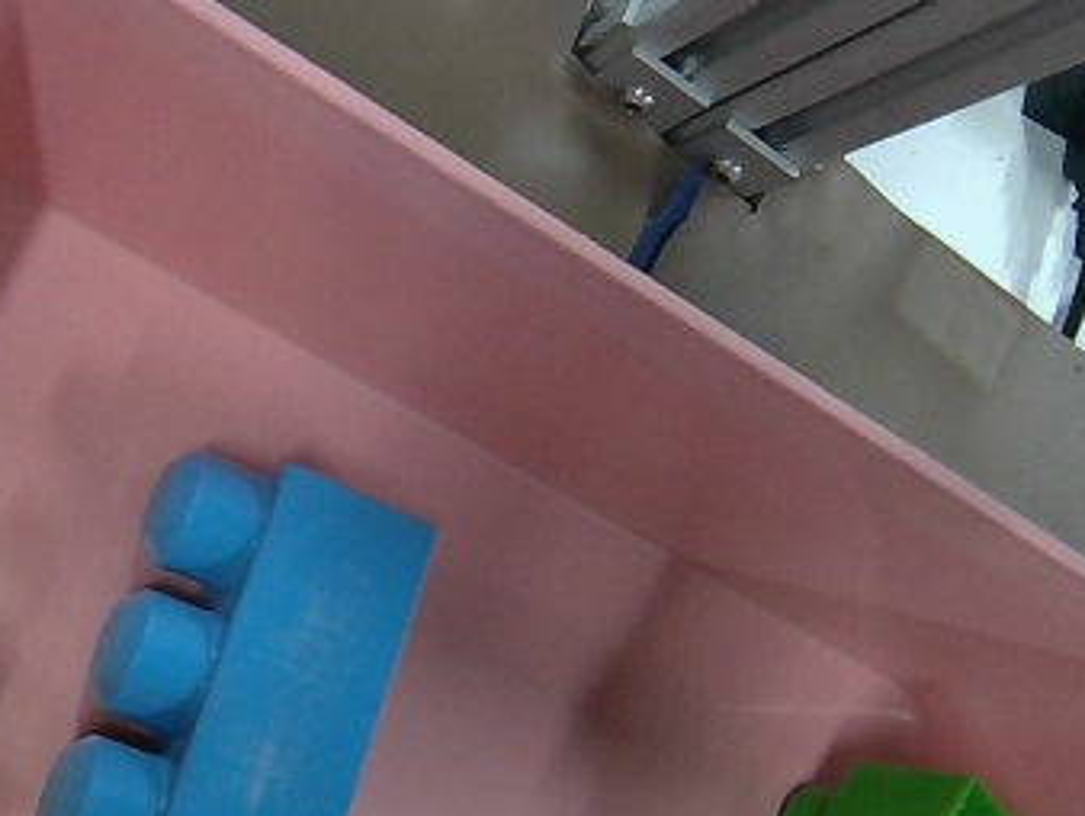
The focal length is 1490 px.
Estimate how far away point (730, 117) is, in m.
0.37
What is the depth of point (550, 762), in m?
0.37
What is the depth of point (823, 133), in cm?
36.5
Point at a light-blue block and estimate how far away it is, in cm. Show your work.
Pixel: (255, 689)
Endpoints: (99, 646), (373, 737)
Span in the image = sqrt((373 - 99)^2 + (737 - 646)^2) = 289 px
Real span ≈ 6.1 cm
Distance from the camera = focal length * real span / span in the image = 1490 * 6.1 / 289 = 31.4 cm
